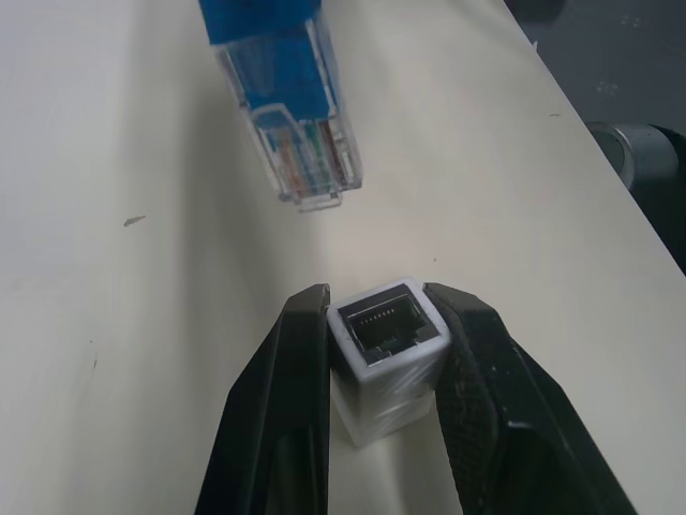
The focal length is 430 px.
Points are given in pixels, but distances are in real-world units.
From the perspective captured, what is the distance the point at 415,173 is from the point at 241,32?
0.292 feet

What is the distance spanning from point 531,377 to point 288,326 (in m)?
0.040

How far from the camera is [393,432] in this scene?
0.096 m

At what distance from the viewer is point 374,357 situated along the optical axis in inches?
2.94

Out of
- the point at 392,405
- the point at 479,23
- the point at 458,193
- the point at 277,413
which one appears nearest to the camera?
the point at 277,413

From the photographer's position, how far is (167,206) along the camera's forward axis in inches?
5.19

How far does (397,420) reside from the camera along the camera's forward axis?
9.1 cm

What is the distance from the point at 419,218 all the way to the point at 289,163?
0.066 m

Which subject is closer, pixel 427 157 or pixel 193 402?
pixel 193 402

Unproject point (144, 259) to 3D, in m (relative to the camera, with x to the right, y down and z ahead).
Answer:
(-0.058, 0.000, 0.122)

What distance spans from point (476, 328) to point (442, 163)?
82mm

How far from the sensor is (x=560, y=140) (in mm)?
152

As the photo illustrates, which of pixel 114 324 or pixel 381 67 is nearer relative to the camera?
pixel 114 324

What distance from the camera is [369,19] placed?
18.9 centimetres

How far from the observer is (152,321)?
0.369 ft

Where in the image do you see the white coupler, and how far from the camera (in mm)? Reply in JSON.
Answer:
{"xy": [387, 353], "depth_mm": 75}

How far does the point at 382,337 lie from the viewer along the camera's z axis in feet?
0.268

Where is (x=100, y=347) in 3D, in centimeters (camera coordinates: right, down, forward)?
(-6.3, 2.3, 10.8)

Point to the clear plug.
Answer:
[304, 138]
